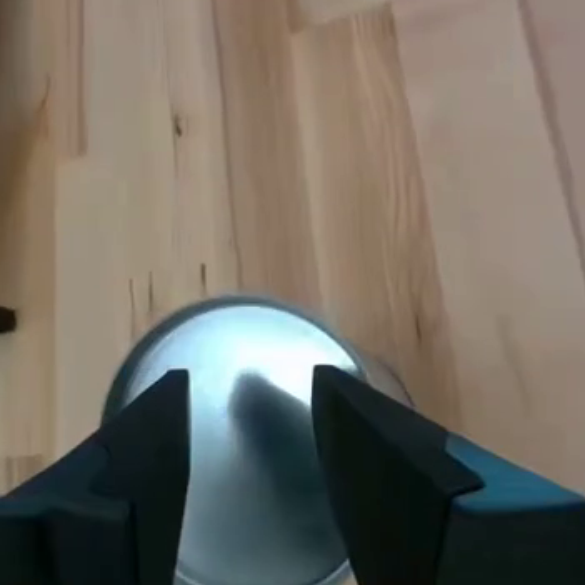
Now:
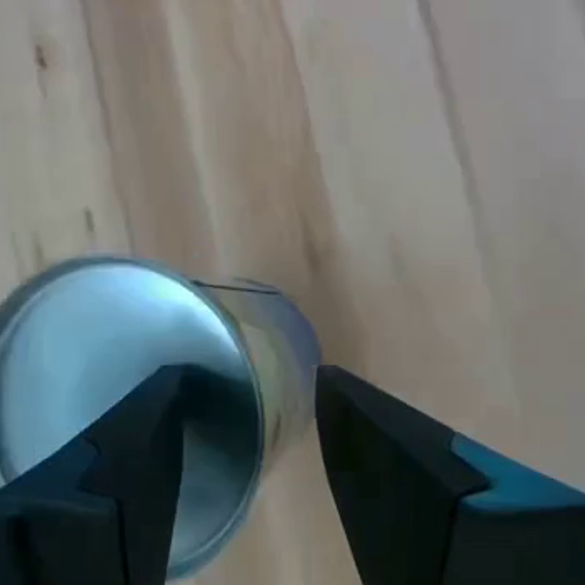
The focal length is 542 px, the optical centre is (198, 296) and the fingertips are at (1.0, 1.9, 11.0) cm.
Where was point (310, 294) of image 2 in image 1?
[414, 366]
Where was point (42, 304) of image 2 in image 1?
[174, 342]
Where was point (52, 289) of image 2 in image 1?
[183, 329]
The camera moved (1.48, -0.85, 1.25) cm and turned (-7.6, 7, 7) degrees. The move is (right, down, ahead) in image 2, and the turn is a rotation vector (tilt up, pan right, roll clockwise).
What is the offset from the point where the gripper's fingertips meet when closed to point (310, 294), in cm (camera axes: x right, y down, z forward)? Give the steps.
In image 1: (414, 366)
Lens distortion: small
Without the rotation = (414, 366) rotated by (7.6, -7, -7) degrees = (342, 271)
Disparity in x = 342 − 310 = 32 px
Pixels from centre = 342 − 198 = 144 px
Depth = (focal length × move right − pixels from centre × move ahead) / disparity = (542 × 1.48 − 144 × 1.25) / 32 = (802.16 − 180) / 32 = 622.16 / 32 = 19.4 cm
Right of the camera = (x − centre x) × depth / focal length = (310 − 198) × 19.4 / 542 = 4.0 cm
Down from the camera = (y − centre y) × depth / focal length = (294 − 296) × 19.4 / 542 = -0.1 cm
Offset = (right, down, depth) − fingertips = (4.0, -0.1, 19.4) − (1.0, 1.9, 11.0) = (3.0, -2.0, 8.4) cm
Would the fingertips close on that exact spot? no
